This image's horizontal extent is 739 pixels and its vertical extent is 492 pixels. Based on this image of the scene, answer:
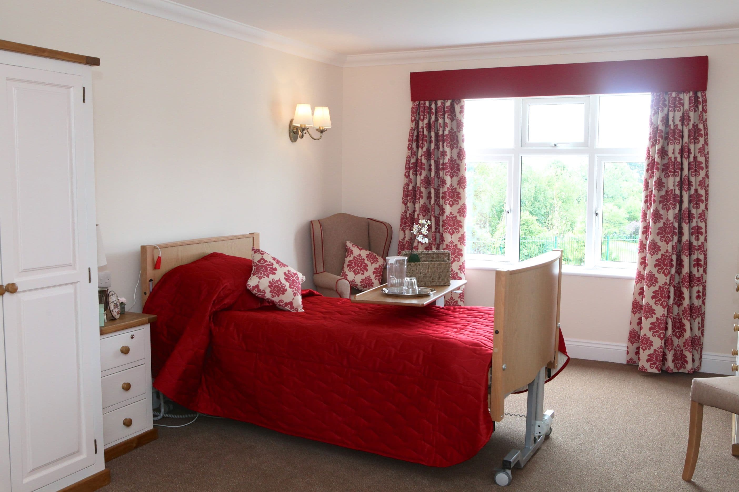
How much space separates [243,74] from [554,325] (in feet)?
8.58

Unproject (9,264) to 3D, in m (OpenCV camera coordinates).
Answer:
(-1.36, 0.07, 2.16)

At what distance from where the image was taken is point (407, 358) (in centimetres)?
260

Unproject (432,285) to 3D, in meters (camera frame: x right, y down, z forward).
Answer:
(0.37, 0.23, 3.34)

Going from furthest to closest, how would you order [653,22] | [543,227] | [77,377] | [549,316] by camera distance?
1. [543,227]
2. [653,22]
3. [549,316]
4. [77,377]

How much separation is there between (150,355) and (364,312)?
3.89 feet

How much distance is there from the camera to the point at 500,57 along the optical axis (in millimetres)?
4574

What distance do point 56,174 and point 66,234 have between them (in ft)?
0.81

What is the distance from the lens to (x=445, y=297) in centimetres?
479

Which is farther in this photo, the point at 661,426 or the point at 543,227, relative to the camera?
the point at 543,227

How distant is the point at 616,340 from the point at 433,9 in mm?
2832

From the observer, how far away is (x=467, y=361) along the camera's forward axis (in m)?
2.48

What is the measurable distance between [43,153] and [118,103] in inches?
36.1

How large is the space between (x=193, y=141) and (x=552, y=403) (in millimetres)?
2783

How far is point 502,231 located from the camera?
4.86 metres

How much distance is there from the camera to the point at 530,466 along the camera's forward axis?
275 centimetres

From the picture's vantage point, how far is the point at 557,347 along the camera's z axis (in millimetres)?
3061

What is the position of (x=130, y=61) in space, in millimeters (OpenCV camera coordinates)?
(-1301, -1005, 3127)

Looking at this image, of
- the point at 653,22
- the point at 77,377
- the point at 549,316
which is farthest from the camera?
the point at 653,22

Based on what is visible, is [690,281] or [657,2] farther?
[690,281]

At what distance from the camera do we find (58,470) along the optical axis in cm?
235

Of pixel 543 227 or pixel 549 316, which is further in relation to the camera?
pixel 543 227

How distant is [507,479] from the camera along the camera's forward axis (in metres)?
2.54
